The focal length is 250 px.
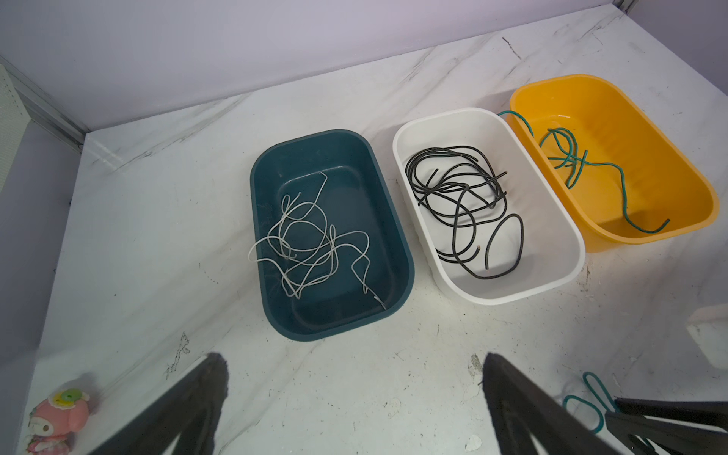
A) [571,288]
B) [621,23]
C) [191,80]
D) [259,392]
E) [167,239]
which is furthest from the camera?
[621,23]

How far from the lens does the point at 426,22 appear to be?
515mm

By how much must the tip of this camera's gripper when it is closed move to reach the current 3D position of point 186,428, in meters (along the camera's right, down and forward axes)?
(-0.047, 0.003, -0.022)

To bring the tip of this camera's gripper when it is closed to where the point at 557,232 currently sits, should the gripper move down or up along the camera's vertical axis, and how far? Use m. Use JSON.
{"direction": "up", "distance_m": 0.041}

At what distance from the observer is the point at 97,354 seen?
31.4cm

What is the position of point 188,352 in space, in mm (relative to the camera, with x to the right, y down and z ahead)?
(-205, 146, 310)

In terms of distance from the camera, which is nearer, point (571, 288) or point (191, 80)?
point (571, 288)

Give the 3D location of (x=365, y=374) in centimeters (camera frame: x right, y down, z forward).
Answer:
(0.9, 16.0, 29.1)

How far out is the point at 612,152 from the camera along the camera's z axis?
38.2 centimetres

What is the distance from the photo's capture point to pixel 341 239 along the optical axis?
0.355 meters

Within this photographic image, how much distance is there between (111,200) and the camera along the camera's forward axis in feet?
1.337

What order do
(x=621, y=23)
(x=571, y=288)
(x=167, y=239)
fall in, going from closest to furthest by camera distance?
1. (x=571, y=288)
2. (x=167, y=239)
3. (x=621, y=23)

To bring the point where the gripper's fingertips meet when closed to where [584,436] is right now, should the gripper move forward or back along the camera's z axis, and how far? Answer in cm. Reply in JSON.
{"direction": "back", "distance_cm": 3.3}

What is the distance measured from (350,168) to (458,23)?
405 millimetres

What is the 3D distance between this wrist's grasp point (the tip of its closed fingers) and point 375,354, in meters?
0.225

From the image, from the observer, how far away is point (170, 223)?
0.385 metres

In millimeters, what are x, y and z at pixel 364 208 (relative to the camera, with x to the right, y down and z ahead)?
(10, -21, 373)

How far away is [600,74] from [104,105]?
0.922 m

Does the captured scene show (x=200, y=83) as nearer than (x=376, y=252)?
No

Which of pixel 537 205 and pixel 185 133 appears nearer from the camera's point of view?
pixel 537 205

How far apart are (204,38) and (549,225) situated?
1.927 feet

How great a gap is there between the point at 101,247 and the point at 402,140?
0.461m

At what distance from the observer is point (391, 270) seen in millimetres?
331

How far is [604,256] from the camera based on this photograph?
0.333m

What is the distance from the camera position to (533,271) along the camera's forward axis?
31.8cm

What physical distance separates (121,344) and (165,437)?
36.6 cm

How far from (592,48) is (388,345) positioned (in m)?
0.654
